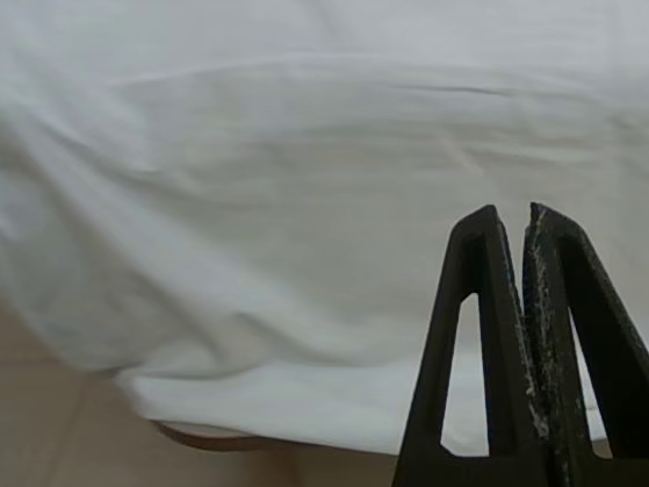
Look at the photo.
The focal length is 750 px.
| closer: pixel x=51, y=427 or pixel x=48, y=327 | pixel x=48, y=327 |
| camera range to pixel x=130, y=201 (cm) | 45 |
| measured depth of pixel x=314, y=50 (cm) | 41 |
| pixel x=273, y=251 z-depth (cm) | 47 |
| pixel x=383, y=255 z distance from camera (cm) | 46 |
| pixel x=64, y=128 distance to camera (cm) | 44 |
